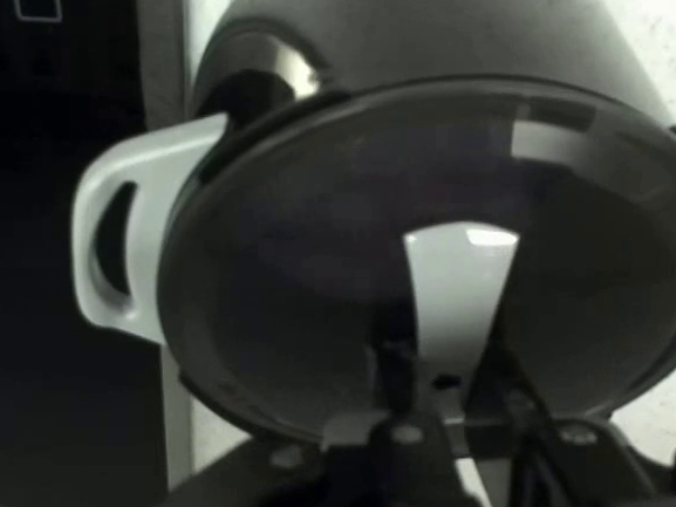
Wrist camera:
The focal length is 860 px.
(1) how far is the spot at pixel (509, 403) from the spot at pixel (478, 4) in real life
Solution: roughly 71 millimetres
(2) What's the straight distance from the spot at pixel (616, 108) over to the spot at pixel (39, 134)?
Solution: roughly 160 millimetres
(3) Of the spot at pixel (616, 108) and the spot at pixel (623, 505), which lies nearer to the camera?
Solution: the spot at pixel (623, 505)
